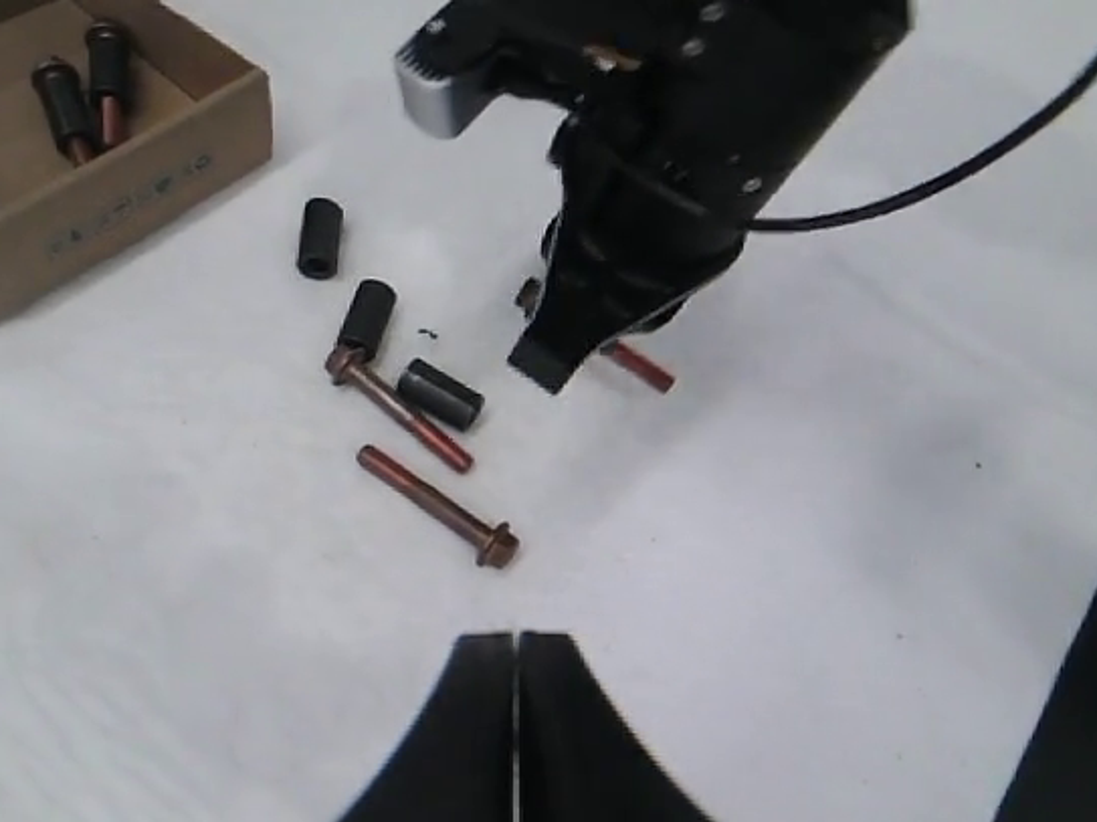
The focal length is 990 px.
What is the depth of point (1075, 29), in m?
0.639
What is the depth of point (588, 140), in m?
0.274
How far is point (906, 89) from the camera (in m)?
0.578
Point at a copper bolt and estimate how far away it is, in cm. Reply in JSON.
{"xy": [495, 546], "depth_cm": 37.5}
